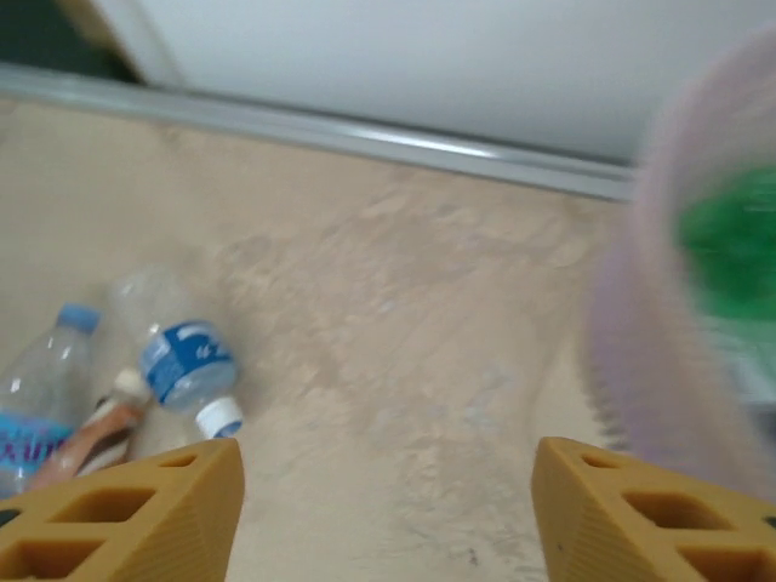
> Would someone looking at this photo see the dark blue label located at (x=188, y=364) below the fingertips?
no
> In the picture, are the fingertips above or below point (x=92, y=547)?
above
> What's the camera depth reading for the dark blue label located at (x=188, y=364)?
roughly 36.1 cm
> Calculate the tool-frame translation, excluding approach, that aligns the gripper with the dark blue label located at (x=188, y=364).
left 15.3 cm, down 14.1 cm
